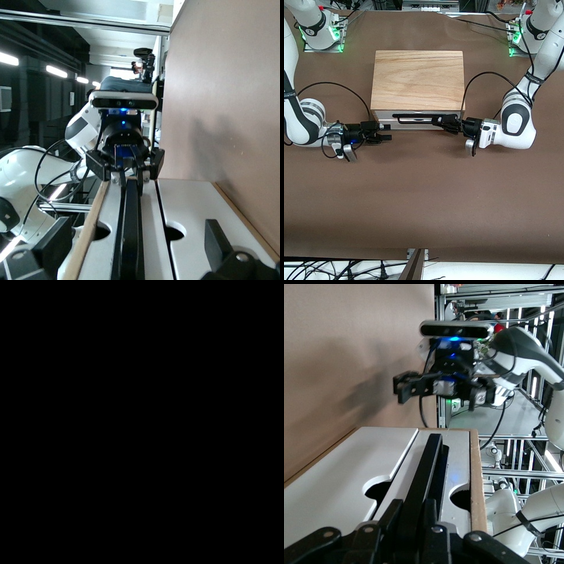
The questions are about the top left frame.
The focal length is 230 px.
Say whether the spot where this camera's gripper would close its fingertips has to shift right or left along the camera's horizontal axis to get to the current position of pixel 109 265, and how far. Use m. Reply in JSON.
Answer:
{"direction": "left", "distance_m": 0.026}

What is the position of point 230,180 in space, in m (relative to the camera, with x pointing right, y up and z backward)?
(0.146, -0.065, -0.355)

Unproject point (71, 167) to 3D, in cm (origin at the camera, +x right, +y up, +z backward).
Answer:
(-19.1, -7.7, -64.0)

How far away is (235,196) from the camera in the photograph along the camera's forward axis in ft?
1.087

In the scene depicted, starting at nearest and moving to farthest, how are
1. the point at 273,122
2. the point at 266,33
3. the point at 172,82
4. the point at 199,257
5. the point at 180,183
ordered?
the point at 199,257 < the point at 273,122 < the point at 266,33 < the point at 180,183 < the point at 172,82

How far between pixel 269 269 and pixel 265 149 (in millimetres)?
193

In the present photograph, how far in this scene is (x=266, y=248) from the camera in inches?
9.07

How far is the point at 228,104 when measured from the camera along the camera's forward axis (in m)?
0.384

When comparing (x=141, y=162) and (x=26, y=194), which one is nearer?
(x=141, y=162)

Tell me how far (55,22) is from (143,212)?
134.8 centimetres

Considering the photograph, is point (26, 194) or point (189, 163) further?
point (26, 194)

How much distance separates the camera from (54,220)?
0.826 metres

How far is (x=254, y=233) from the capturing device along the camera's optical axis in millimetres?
256

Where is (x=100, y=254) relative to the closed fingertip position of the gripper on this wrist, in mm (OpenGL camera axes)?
(-37, -45, -45)

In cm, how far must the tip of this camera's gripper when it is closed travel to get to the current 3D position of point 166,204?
14.8

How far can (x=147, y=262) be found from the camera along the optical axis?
198 millimetres

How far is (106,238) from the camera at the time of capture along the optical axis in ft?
0.761

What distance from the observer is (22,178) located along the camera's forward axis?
634 millimetres

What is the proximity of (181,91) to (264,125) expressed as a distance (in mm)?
592

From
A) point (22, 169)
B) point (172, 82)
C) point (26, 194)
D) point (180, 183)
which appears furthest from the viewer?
point (172, 82)

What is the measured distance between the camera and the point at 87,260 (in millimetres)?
201

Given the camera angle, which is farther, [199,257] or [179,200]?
[179,200]

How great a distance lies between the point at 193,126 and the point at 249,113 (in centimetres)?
32.3

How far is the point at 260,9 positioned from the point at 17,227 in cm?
82.1

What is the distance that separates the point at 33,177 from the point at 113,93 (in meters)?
0.388

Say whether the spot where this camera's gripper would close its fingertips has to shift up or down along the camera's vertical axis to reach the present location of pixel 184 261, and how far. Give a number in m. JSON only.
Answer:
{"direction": "down", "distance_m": 0.050}

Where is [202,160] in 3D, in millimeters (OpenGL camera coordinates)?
(145, -46, -513)
